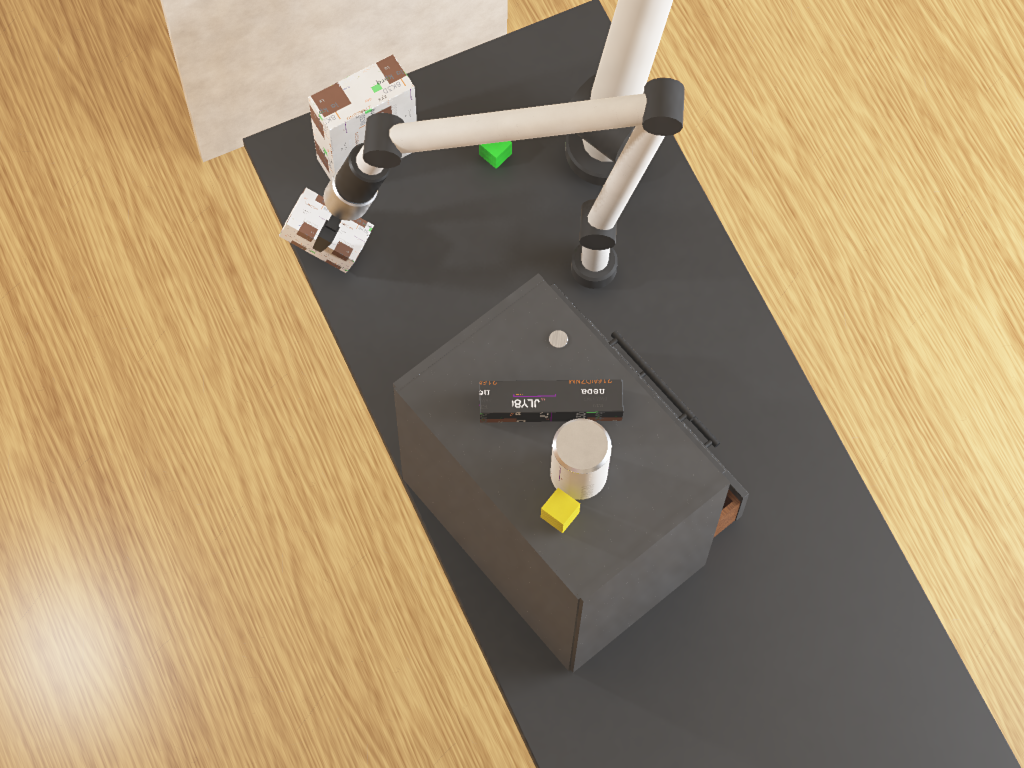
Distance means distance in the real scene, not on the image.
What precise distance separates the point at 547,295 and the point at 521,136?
216 mm

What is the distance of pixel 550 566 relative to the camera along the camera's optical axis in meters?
2.866

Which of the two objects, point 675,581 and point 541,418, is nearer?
point 541,418

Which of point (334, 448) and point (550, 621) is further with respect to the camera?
point (334, 448)

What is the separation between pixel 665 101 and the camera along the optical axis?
291.1 centimetres

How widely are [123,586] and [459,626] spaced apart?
0.599m

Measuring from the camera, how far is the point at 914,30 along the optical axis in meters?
4.387

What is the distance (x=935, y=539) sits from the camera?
3.996 metres

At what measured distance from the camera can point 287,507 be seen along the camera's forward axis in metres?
4.004

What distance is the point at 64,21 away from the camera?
4.373 metres

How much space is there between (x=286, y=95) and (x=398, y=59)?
229mm

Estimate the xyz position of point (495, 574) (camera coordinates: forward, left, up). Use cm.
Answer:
(317.6, 2.3, -27.1)

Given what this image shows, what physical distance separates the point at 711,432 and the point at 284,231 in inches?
27.78

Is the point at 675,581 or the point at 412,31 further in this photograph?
the point at 412,31

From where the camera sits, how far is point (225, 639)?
154.03 inches

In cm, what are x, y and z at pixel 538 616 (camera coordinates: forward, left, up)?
(311.6, -3.7, -32.5)

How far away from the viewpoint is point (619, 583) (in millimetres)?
2920

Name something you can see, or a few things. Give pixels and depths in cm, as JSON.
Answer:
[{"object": "box", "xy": [312, 223], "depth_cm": 331.8}]
